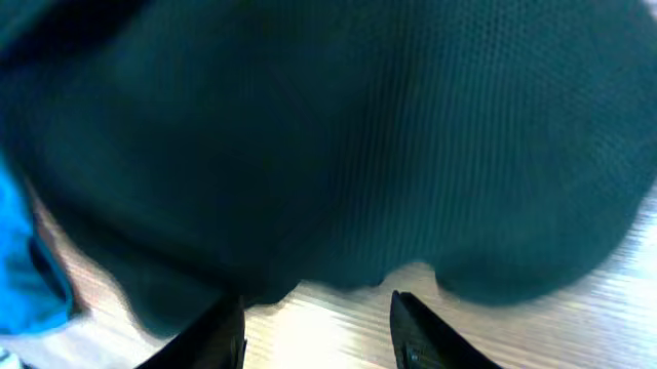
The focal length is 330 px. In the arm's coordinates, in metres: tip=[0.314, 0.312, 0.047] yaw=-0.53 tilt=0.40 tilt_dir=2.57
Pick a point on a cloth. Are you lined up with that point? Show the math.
Cloth: at (35, 287)
Going straight down, the gripper lands at: (371, 225)
Offset right in the image ≈ -0.282 m
Offset up in the image ≈ -0.122 m
Image right, in the arm's axes = (cos(yaw), sin(yaw)) = (cos(-0.53), sin(-0.53)) = (0.863, -0.506)
Image up, in the arm's axes = (-sin(yaw), cos(yaw)) = (0.506, 0.863)
Move = offset right × image right + offset up × image up = -0.282 × (0.863, -0.506) + (-0.122) × (0.506, 0.863) = (-0.305, 0.037) m
New position = tip + move = (0.314, 0.312) + (-0.305, 0.037) = (0.009, 0.349) m
Length of the move = √((-0.305)² + 0.037²) = 0.307 m
Lined up (within 0.02 m)? 0.307 ≥ 0.02, so no
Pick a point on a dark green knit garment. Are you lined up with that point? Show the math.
Dark green knit garment: at (263, 144)
Going straight down, the gripper lands at: (371, 225)
Offset right in the image ≈ -0.049 m
Offset up in the image ≈ 0.029 m
Image right, in the arm's axes = (cos(yaw), sin(yaw)) = (cos(-0.53), sin(-0.53)) = (0.863, -0.506)
Image up, in the arm's axes = (-sin(yaw), cos(yaw)) = (0.506, 0.863)
Move = offset right × image right + offset up × image up = -0.049 × (0.863, -0.506) + 0.029 × (0.506, 0.863) = (-0.028, 0.050) m
New position = tip + move = (0.314, 0.312) + (-0.028, 0.050) = (0.286, 0.362) m
Length of the move = √((-0.028)² + 0.050²) = 0.057 m
Lined up (within 0.02 m)? 0.057 ≥ 0.02, so no
